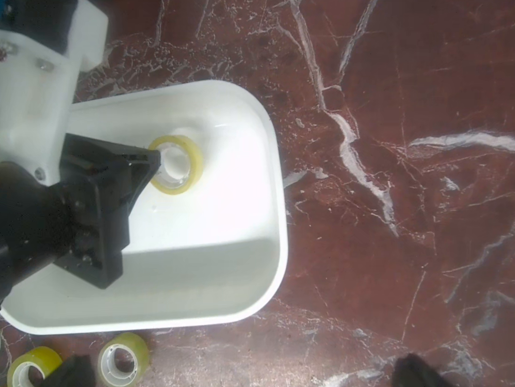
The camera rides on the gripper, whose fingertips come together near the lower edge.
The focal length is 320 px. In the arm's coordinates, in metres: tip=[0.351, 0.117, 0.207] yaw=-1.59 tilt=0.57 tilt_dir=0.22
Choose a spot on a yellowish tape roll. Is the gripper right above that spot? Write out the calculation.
Yellowish tape roll: at (42, 358)
Where the gripper would land: (269, 285)
Error right in the picture ≈ -0.220 m
Error up in the picture ≈ -0.084 m
Picture right, in the arm's axes = (cos(yaw), sin(yaw)) = (cos(-1.59), sin(-1.59)) = (-0.019, -1.000)
Picture up, in the arm's axes = (-sin(yaw), cos(yaw)) = (1.000, -0.019)
Move = error right · picture right + error up · picture up = -0.220 · (-0.019, -1.000) + (-0.084) · (1.000, -0.019) = (-0.080, 0.222) m
New position = tip + move = (0.351, 0.117) + (-0.080, 0.222) = (0.271, 0.339) m
Length of the move = √((-0.080)² + 0.222²) = 0.236 m
Lined up (within 0.02 m)? 0.236 ≥ 0.02, so no
